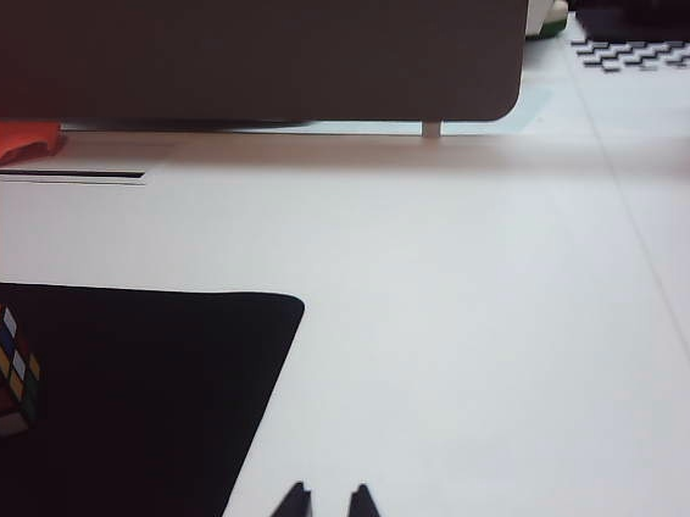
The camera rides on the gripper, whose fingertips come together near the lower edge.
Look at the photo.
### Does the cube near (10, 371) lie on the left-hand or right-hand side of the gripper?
left

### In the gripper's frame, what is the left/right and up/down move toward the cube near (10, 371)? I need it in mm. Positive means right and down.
[-211, 125]

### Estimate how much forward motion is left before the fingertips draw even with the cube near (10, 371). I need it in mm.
182

